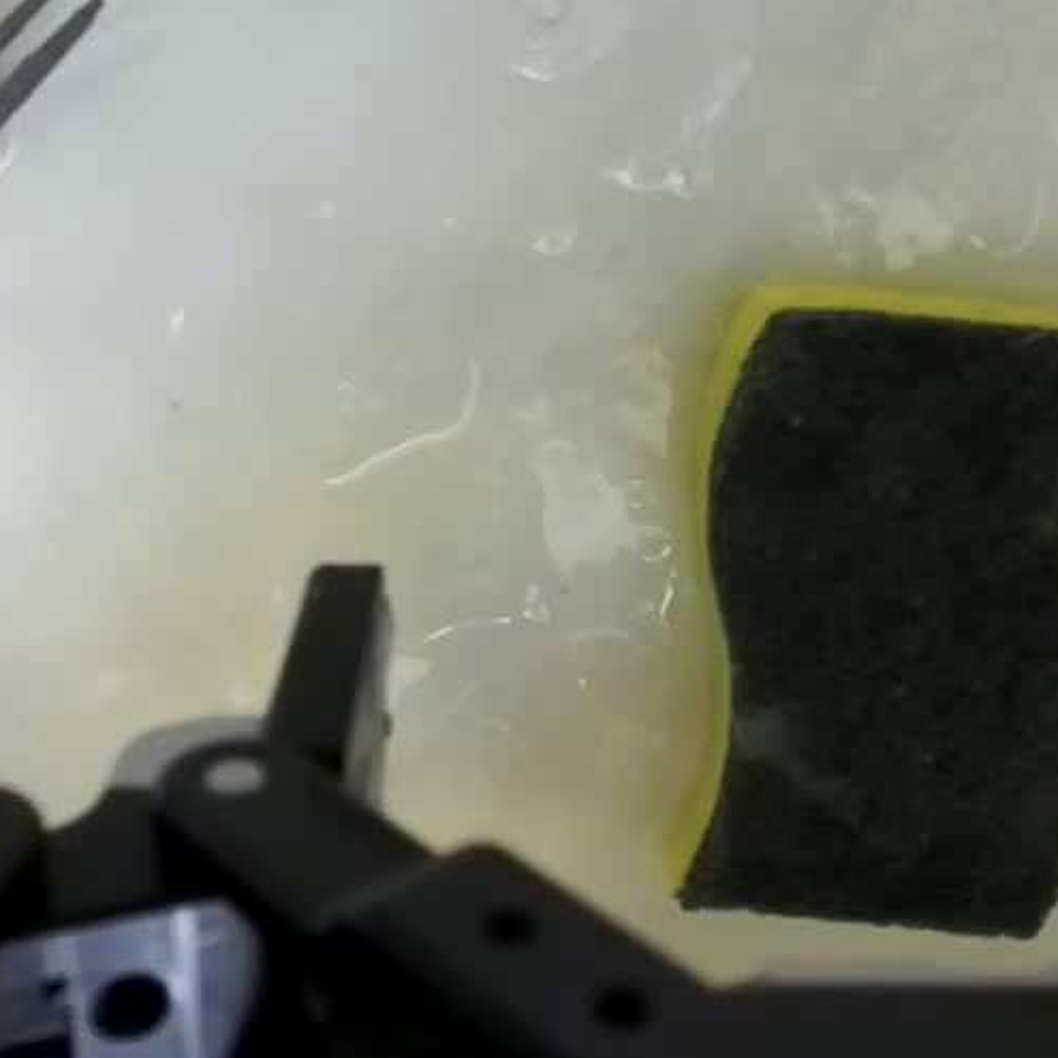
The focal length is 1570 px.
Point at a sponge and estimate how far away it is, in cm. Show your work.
Location: (913, 417)
Endpoints: (871, 920), (946, 301)
Apparent size = √((946 - 871)² + (920 - 301)²) = 624 px
True size ≈ 11.6 cm
Distance from the camera = focal length × true size / apparent size = 1570 × 11.6 / 624 = 29.2 cm
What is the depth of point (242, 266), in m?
0.268
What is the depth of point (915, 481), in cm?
27.0
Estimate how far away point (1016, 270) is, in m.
0.281
